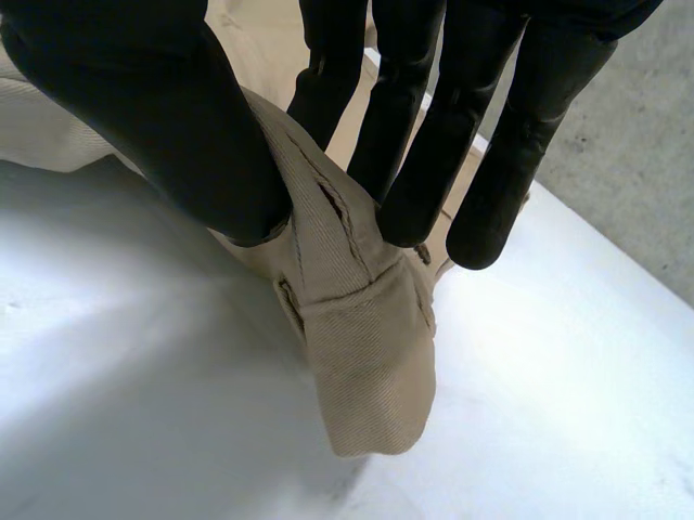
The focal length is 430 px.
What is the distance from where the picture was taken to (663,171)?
0.521m

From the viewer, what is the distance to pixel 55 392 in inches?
4.87

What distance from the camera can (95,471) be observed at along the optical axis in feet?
0.379

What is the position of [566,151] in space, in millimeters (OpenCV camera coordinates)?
(301, -142, 573)

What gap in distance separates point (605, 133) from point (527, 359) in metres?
0.422

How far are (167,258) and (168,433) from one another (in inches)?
2.94

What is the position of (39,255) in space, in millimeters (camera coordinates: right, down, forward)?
(-109, 0, 151)

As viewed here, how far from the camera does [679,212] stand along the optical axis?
0.524 meters

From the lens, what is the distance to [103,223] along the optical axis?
176 millimetres

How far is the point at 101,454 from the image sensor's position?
0.390ft

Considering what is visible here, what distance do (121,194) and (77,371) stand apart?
0.090 metres

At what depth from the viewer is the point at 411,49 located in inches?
5.01

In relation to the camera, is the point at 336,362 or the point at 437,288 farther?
the point at 437,288

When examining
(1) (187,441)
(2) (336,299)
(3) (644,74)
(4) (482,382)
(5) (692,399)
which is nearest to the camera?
(2) (336,299)

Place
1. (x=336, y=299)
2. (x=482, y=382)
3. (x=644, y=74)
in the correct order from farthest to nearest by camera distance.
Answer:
(x=644, y=74)
(x=482, y=382)
(x=336, y=299)

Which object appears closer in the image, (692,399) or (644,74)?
(692,399)

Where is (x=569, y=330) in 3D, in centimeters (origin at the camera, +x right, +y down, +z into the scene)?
(16.8, 5.5, 31.4)

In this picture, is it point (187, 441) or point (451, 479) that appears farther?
point (451, 479)

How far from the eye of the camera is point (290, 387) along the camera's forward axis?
0.165 m

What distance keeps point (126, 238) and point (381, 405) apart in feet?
0.413

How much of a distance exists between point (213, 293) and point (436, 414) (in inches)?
4.43

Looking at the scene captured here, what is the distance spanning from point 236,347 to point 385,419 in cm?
7.2

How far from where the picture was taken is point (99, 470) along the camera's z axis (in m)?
0.116
